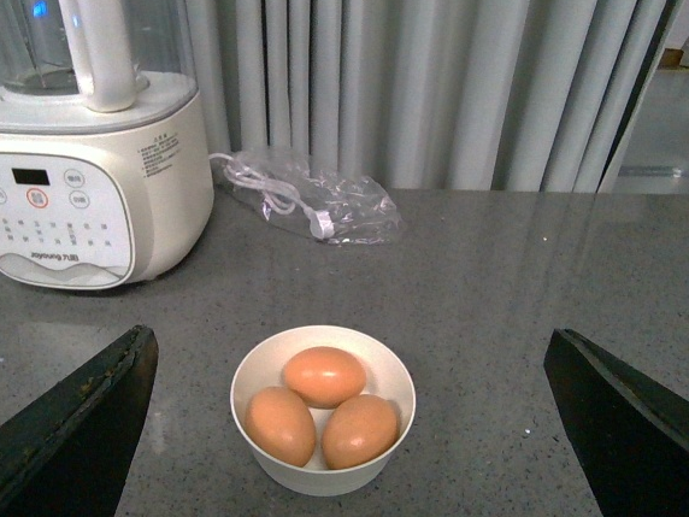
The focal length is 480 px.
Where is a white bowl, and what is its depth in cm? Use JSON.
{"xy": [259, 371], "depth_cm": 33.6}
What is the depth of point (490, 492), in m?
0.297
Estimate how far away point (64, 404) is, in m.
0.074
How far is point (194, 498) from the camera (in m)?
0.295
